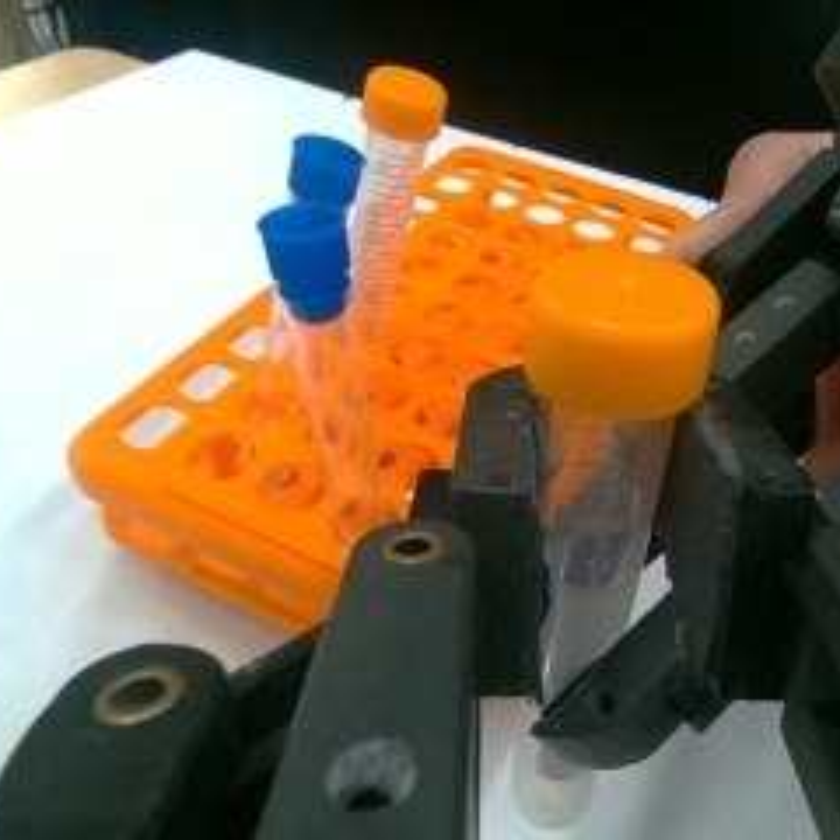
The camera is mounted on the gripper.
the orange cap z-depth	7.6 cm.
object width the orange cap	2.0 cm.
